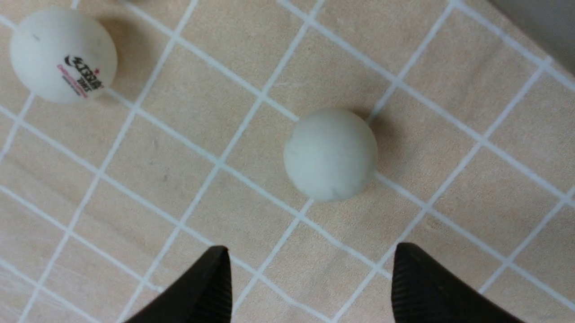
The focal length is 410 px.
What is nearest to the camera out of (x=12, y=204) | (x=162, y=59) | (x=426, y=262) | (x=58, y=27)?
(x=426, y=262)

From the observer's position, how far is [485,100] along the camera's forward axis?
0.182 meters

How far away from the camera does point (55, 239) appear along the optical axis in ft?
0.721

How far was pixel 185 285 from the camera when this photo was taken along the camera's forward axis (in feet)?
0.301

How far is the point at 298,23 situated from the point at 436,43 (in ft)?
0.202

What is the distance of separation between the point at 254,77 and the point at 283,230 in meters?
0.077

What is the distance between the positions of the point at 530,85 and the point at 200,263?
159 millimetres

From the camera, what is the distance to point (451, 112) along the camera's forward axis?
7.25 inches

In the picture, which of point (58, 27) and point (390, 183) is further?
point (390, 183)

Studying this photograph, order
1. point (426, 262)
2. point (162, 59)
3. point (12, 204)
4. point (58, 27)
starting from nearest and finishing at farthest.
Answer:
point (426, 262) → point (58, 27) → point (162, 59) → point (12, 204)

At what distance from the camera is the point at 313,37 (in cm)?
18.3

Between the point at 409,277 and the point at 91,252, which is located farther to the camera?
the point at 91,252

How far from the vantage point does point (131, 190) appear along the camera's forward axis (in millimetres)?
208

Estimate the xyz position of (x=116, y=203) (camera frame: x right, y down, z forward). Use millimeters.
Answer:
(-92, 18, 211)

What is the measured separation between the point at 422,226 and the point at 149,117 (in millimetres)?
143

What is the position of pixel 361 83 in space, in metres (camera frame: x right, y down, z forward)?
(0.030, -0.039, 0.185)

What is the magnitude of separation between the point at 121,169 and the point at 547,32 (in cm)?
20.6

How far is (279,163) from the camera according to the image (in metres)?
0.197

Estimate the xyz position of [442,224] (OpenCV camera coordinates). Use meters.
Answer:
(0.071, 0.027, 0.197)

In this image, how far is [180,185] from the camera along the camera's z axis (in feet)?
0.674

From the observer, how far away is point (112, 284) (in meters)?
0.223

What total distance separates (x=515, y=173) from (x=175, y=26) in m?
0.170

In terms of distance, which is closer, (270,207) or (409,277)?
(409,277)
